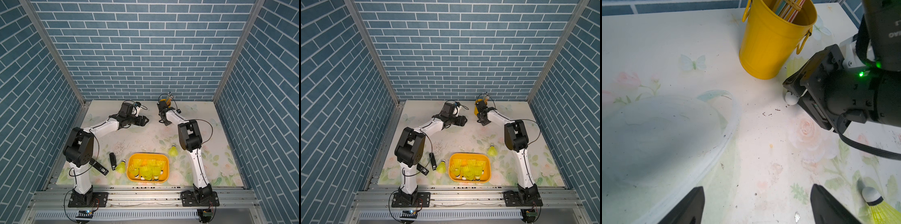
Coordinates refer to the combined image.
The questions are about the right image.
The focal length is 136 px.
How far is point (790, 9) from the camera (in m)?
0.200
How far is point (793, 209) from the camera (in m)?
0.211
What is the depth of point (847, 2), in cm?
50.9
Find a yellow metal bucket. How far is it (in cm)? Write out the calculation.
Position in the image: (769, 43)
Opposite edges: (747, 23), (807, 38)
Apparent size = √((807 − 747)² + (38 − 23)²) = 62 px
Physical size ≈ 9.8 cm
Distance from the camera = focal length × physical size / apparent size = 136 × 9.8 / 62 = 21.5 cm
